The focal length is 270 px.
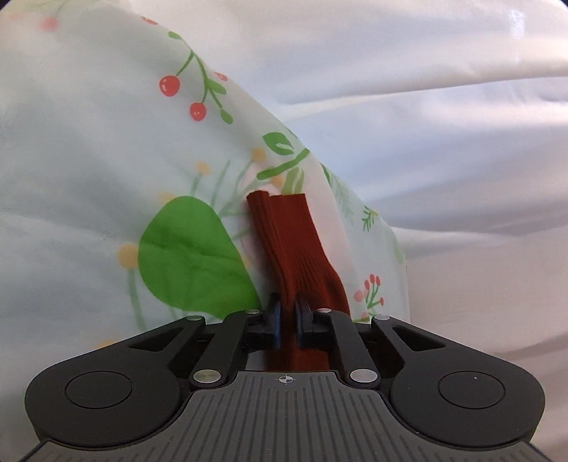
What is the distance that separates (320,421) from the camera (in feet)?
0.151

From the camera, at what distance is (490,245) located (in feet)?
1.192

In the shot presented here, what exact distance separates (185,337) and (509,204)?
483 mm

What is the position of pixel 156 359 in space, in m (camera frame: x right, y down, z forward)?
(-0.038, 0.034, 0.064)

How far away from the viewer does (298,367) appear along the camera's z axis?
121 millimetres

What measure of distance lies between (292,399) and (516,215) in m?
0.478

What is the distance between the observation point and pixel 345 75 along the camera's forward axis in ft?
0.973

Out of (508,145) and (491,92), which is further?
(508,145)

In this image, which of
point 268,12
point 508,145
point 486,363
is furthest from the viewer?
point 508,145

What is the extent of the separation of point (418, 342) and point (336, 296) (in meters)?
0.089

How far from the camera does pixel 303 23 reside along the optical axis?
0.242 m

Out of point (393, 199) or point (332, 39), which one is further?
point (393, 199)

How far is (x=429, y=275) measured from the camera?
415mm

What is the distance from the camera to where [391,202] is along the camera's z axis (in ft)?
1.384

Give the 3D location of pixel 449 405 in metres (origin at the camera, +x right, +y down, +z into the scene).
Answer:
(0.037, 0.039, 0.044)

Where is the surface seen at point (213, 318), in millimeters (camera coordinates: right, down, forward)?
(-35, 37, 118)

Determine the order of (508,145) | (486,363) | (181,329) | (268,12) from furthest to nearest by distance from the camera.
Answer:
1. (508,145)
2. (268,12)
3. (181,329)
4. (486,363)

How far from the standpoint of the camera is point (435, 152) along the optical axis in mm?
365

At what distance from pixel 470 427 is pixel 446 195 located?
0.429m

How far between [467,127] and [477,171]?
7.4 centimetres

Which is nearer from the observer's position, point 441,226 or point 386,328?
point 386,328

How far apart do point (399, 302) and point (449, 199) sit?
7.81 inches

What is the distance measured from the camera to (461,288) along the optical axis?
37.6cm
